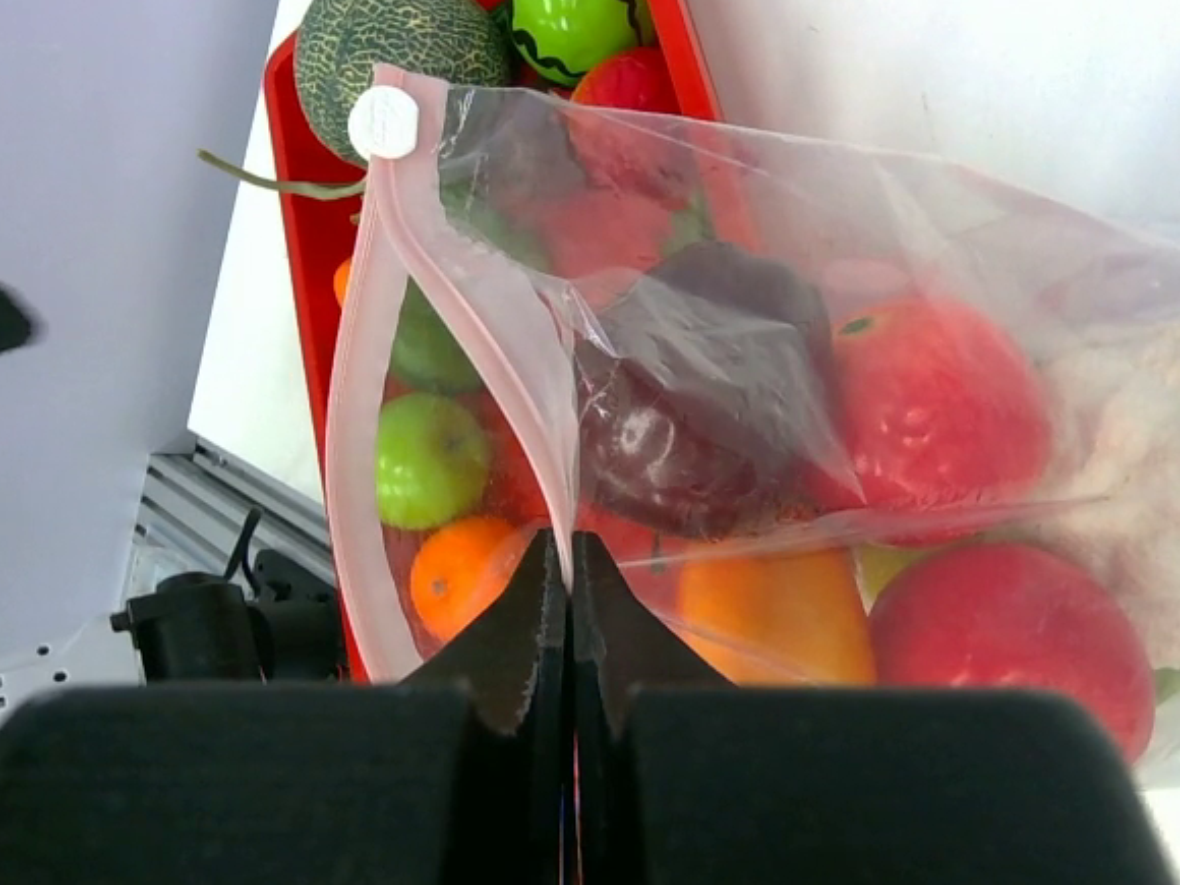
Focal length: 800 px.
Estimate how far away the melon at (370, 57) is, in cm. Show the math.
True span ≈ 10.6 cm
Endpoints: (300, 96), (474, 0)
Span in the image = √((474 - 300)² + (96 - 0)²) = 199 px
Distance = focal length · true span / span in the image = 800 · 10.6 / 199 = 42.6 cm
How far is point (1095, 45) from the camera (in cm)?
32.1
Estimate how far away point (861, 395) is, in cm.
27.0
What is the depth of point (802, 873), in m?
0.030
